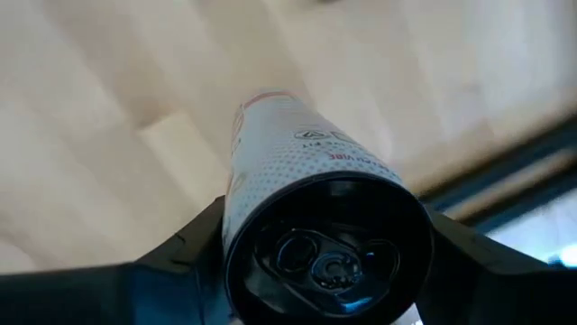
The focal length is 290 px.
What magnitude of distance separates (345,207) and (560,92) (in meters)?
0.32

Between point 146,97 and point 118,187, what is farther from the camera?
point 118,187

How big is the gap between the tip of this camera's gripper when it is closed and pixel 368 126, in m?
0.17

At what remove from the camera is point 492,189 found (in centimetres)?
28.7

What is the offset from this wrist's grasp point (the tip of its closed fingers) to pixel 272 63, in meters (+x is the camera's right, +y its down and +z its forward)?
(-0.023, -0.098, 0.126)

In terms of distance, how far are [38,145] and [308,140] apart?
0.26m

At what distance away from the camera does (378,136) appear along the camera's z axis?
0.869 feet

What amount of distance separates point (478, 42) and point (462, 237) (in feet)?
0.79

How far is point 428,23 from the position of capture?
236 millimetres

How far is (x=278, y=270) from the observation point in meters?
0.07

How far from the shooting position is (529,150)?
0.927 ft

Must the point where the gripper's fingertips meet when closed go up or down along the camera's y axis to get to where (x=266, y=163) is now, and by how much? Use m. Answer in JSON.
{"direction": "up", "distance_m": 0.018}

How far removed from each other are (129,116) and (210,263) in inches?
8.22

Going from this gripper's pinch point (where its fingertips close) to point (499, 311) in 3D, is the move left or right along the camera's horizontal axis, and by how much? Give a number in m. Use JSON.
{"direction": "right", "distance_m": 0.032}

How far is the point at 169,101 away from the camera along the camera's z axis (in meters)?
0.24

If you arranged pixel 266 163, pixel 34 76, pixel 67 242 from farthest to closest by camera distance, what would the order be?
pixel 67 242, pixel 34 76, pixel 266 163

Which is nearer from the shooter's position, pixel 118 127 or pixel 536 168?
pixel 118 127

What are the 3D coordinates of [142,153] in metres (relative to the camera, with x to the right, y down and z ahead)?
(-0.123, -0.009, 0.249)

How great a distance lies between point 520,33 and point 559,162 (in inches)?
5.27

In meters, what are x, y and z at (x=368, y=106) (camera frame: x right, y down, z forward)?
(0.070, -0.049, 0.255)

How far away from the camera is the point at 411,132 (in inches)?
10.51

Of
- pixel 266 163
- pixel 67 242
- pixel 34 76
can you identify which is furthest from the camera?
pixel 67 242

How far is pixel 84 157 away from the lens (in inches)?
9.64

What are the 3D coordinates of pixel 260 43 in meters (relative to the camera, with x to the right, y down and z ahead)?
(-0.022, -0.093, 0.229)

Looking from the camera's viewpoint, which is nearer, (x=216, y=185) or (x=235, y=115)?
(x=235, y=115)

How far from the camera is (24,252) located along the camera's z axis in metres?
0.27

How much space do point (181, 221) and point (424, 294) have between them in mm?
237
